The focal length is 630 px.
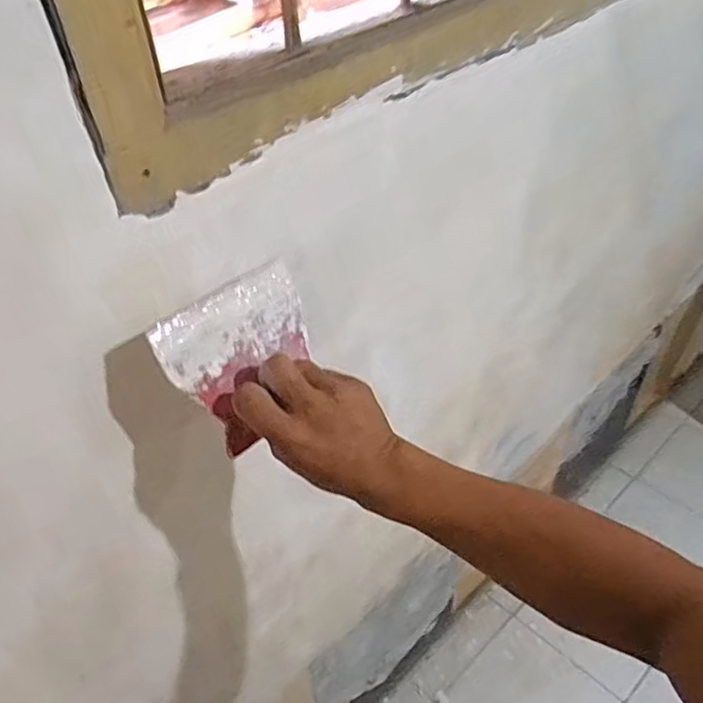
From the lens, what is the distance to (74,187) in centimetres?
38.1

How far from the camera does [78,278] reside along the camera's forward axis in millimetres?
401

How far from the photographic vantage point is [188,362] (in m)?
0.432

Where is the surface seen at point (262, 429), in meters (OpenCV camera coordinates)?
(-0.062, 0.055, 0.430)

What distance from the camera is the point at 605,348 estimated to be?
130.5 cm

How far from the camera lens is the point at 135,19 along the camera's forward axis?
0.377 meters

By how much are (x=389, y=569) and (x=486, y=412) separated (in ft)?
1.028

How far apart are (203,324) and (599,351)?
1.019 m

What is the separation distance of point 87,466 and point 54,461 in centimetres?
2.6

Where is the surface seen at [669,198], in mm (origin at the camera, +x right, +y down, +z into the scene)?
(599, -282, 1232)

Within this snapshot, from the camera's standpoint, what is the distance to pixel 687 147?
4.089 feet

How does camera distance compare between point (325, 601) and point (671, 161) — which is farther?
point (671, 161)

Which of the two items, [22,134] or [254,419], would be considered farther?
[254,419]

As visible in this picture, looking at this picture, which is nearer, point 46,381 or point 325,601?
point 46,381

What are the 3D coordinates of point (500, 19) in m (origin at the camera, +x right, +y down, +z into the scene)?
(0.136, -0.300, 0.613)

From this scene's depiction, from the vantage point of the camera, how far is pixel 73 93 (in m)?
0.362

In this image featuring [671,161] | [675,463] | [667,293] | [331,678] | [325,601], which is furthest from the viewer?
[675,463]

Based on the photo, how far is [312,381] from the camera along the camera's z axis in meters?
0.441

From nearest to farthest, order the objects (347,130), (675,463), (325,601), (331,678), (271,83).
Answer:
(271,83) → (347,130) → (325,601) → (331,678) → (675,463)

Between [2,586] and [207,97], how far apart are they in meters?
0.390

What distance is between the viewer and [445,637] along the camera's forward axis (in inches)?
57.58

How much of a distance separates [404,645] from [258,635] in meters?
0.570

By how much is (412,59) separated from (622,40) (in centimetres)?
36.9
